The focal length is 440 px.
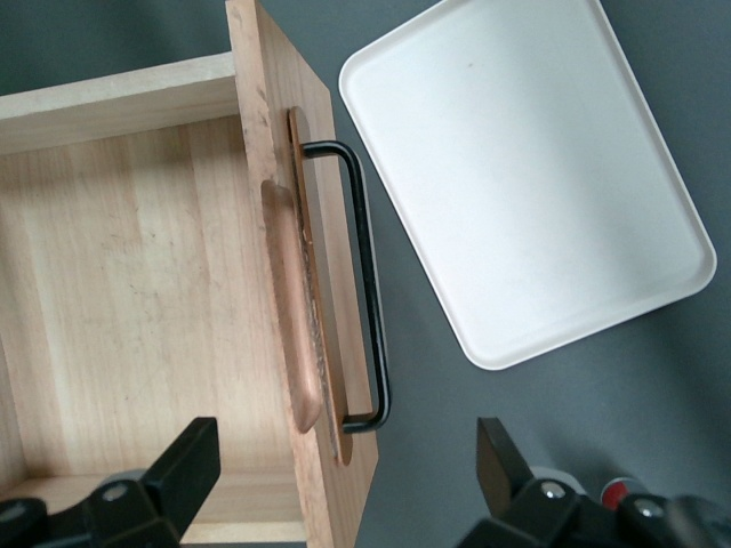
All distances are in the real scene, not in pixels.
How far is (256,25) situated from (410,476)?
19.63 inches

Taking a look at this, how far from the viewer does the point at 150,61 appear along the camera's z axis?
1.748ft

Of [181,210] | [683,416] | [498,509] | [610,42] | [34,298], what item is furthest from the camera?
[683,416]

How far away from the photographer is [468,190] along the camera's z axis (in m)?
0.482

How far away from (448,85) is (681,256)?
0.303 meters

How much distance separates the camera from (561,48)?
450 millimetres

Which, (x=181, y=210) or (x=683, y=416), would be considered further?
(x=683, y=416)

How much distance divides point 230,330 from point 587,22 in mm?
456

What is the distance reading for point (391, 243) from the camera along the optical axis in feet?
1.652

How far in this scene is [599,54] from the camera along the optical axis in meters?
0.445

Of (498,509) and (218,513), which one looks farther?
(218,513)

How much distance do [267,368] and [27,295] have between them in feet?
0.694

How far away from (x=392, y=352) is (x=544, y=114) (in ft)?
1.014

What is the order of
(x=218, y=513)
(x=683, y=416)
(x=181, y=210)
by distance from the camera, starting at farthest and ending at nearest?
(x=683, y=416)
(x=181, y=210)
(x=218, y=513)

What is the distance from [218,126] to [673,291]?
0.466 m

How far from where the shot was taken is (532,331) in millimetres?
487

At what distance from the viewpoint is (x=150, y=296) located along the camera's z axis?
1.103ft

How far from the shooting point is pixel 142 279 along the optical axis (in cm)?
33.5

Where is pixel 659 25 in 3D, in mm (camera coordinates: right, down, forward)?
(287, -247, 433)

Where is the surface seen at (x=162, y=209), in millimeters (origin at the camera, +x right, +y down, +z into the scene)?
(-155, -49, 326)

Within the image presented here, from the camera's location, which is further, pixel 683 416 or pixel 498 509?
pixel 683 416

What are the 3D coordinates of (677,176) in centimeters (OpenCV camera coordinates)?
(30.9, -9.9, 43.9)

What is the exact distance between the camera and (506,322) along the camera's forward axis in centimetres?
49.1
